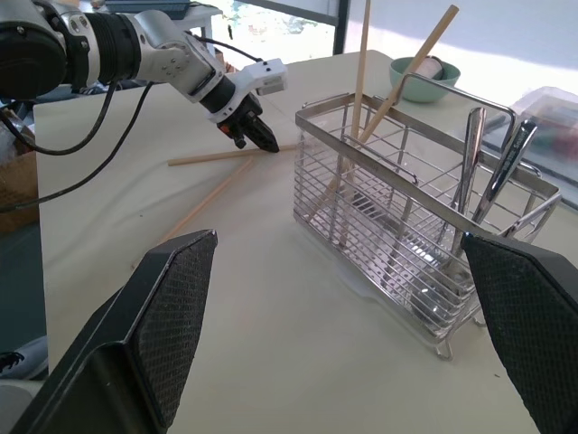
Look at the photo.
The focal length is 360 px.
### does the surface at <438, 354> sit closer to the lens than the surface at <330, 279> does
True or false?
True.

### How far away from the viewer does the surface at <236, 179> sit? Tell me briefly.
The camera is separated from the surface at <236, 179> by 488 mm.

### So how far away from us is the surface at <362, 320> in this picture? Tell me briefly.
From where the picture was taken, the surface at <362, 320> is about 337 mm away.

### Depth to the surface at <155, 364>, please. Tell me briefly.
The z-distance from the camera to the surface at <155, 364> is 63 mm.

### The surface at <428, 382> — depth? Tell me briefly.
The surface at <428, 382> is at a depth of 295 mm.

